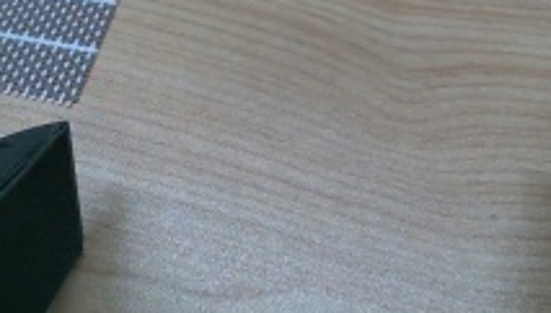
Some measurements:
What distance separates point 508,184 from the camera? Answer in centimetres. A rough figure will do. Approx. 10 centimeters.
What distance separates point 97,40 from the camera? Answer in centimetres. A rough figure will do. Approx. 12 centimeters.
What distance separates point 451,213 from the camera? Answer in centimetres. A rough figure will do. Approx. 10 centimeters.
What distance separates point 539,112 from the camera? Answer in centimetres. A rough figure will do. Approx. 11 centimeters.
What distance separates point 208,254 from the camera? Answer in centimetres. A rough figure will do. Approx. 10 centimeters.
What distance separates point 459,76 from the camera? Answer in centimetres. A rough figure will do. Approx. 11 centimeters.
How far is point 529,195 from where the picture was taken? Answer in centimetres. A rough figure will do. Approx. 10 centimeters.
